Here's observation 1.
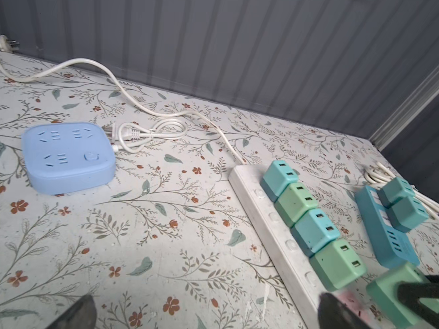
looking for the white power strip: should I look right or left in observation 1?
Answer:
Right.
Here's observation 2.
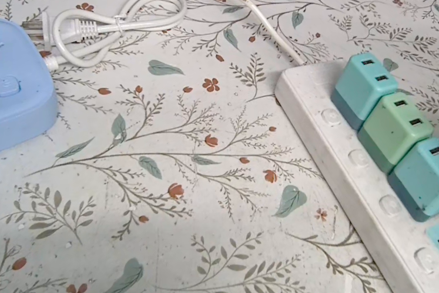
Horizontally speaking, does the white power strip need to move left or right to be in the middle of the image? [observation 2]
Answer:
Left.
